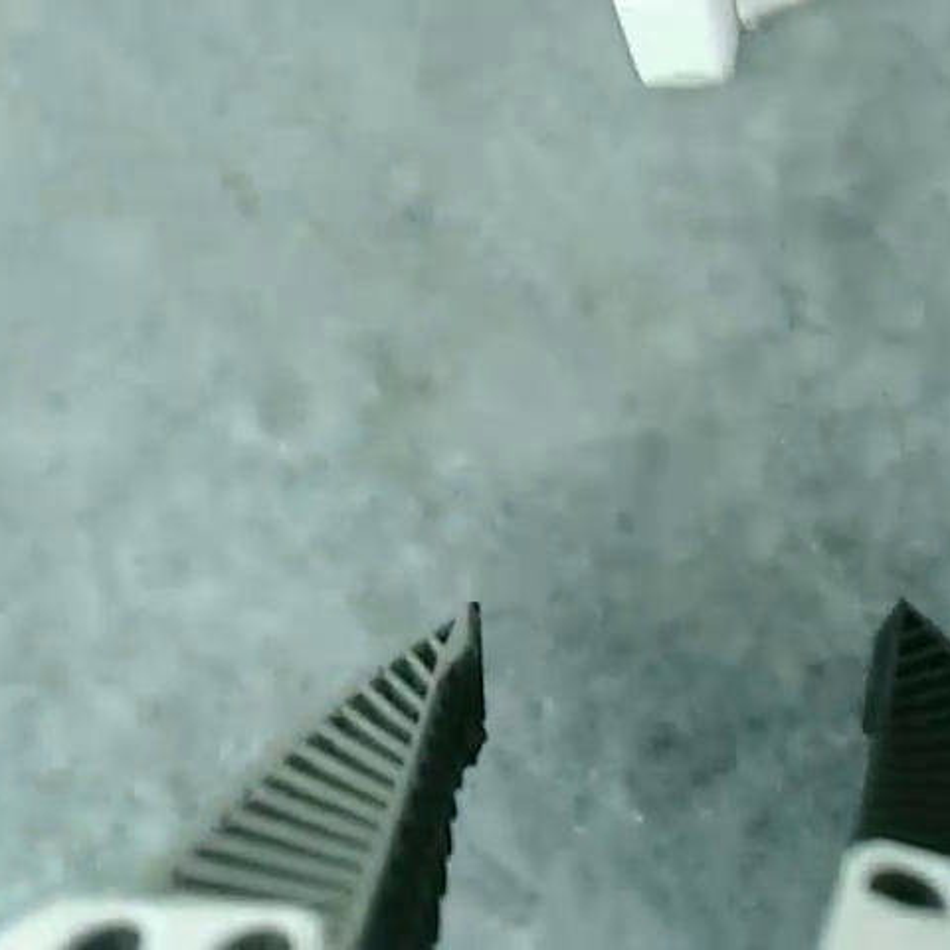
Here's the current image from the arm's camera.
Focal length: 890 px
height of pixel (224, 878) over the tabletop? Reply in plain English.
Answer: Relative to the tabletop, the height of pixel (224, 878) is 8.8 centimeters.
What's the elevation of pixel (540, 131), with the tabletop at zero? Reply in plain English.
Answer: Measured up from the tabletop, pixel (540, 131) is at 0.0 centimeters.
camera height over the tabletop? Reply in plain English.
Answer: The lens's height over the tabletop is 15.8 centimeters.
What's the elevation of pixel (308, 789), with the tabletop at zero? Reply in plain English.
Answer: Measured up from the tabletop, pixel (308, 789) is at 7.7 centimeters.
